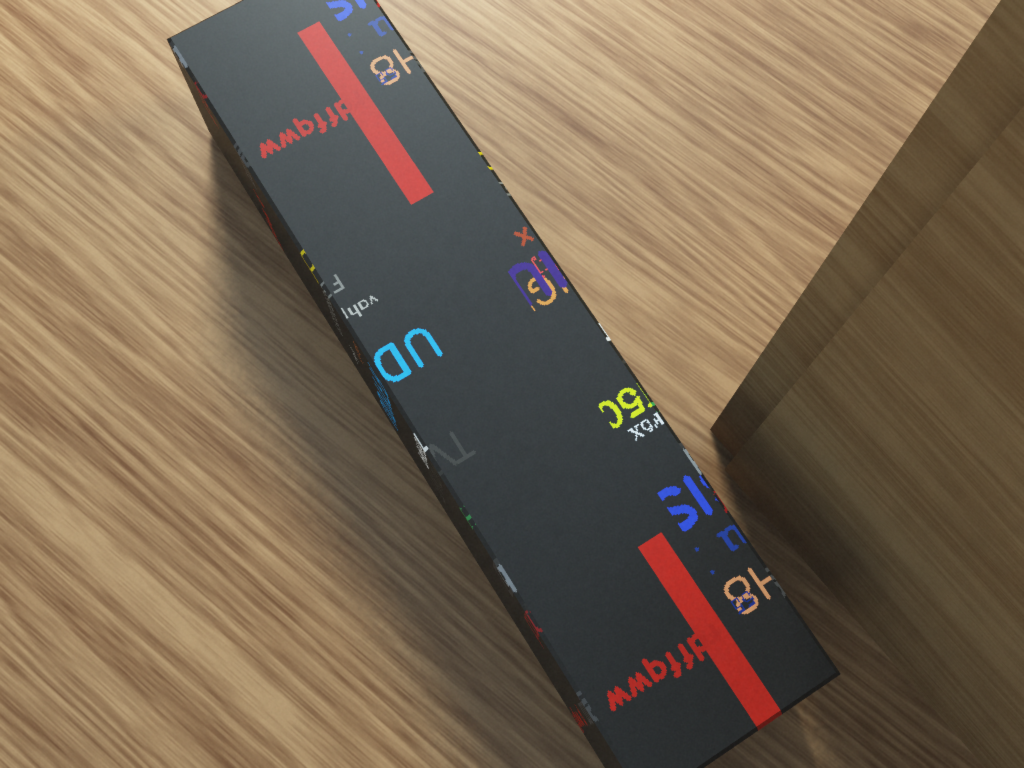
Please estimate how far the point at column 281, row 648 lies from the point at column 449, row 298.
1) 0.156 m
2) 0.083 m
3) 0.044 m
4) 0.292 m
2
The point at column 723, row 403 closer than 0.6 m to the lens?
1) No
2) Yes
2
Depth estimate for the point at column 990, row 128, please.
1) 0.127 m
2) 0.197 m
1
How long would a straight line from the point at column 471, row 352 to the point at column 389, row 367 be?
0.016 m
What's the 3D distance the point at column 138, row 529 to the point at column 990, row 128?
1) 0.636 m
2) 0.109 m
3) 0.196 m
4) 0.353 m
3
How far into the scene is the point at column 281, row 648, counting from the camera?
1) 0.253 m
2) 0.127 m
1
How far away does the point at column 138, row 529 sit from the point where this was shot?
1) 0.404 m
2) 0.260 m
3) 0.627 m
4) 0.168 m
2
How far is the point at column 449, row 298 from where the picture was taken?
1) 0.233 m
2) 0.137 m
1
